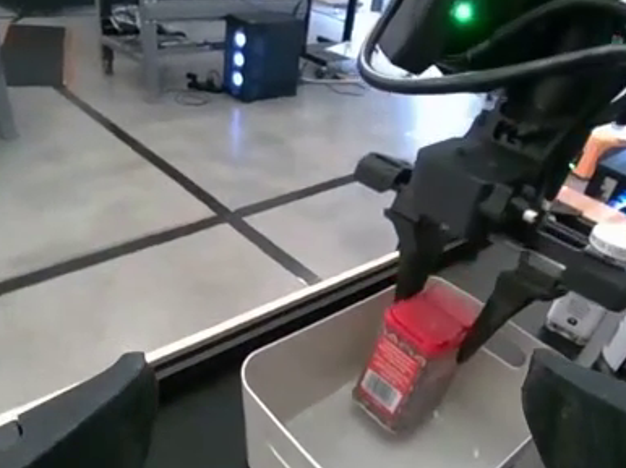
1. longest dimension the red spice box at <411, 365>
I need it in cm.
11.0 cm.
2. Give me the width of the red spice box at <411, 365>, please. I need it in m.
0.059 m.
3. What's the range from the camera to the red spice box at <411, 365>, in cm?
33.4 cm.
